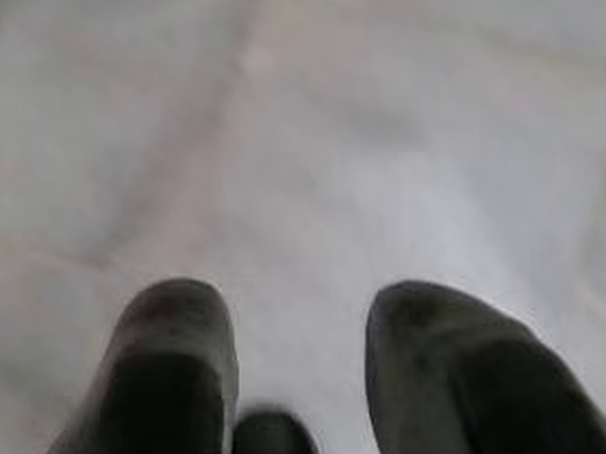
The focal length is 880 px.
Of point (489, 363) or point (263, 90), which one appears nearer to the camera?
point (489, 363)

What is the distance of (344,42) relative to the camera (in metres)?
0.667

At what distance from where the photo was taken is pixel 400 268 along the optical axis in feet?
2.127

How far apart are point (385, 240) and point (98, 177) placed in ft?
0.716

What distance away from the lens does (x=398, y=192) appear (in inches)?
25.77

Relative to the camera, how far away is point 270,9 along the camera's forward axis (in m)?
0.671

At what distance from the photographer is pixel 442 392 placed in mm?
74

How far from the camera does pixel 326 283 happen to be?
0.647 metres

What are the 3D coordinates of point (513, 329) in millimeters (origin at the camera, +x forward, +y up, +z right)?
(82, -9, 19)

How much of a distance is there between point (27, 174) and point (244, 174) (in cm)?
16.7

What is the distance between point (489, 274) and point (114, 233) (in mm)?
274

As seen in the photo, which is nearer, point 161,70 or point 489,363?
point 489,363

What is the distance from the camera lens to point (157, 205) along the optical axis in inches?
25.69

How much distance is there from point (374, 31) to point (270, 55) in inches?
3.09

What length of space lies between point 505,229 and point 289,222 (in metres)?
0.152

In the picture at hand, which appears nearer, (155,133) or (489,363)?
(489,363)

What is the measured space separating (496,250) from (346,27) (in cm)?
19.7

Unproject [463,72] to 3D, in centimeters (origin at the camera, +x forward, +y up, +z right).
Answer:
(66.6, 11.2, 11.4)

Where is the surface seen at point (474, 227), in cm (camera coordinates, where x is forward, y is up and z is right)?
(65.3, 0.0, 12.0)

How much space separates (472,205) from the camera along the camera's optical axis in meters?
0.655

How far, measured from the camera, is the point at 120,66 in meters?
0.666
